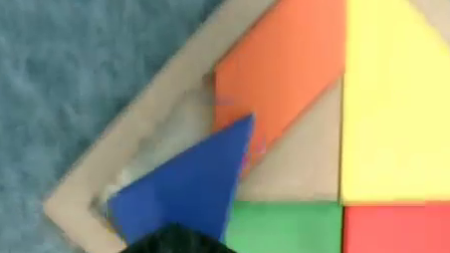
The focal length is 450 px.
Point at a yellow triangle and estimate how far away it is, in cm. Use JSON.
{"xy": [428, 135], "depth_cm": 12.4}
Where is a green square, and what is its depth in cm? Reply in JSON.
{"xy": [292, 240], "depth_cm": 12.7}
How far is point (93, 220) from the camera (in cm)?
12.8
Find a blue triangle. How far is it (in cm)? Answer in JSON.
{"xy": [189, 190], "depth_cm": 12.1}
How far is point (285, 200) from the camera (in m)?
0.126
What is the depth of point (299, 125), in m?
0.123
